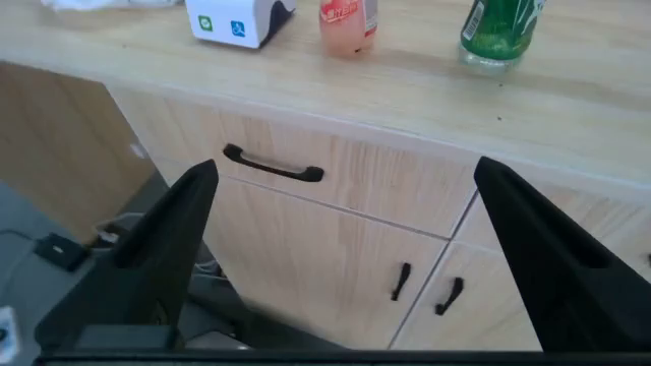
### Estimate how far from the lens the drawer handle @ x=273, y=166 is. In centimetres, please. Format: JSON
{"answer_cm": 42.0}

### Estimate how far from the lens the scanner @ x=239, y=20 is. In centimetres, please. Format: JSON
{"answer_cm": 38.4}

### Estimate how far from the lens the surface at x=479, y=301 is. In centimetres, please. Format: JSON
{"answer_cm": 55.9}

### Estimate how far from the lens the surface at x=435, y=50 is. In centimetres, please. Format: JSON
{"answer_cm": 38.7}

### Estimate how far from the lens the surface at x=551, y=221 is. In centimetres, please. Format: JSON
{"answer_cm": 9.0}

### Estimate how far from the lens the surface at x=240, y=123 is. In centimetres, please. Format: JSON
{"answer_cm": 37.2}

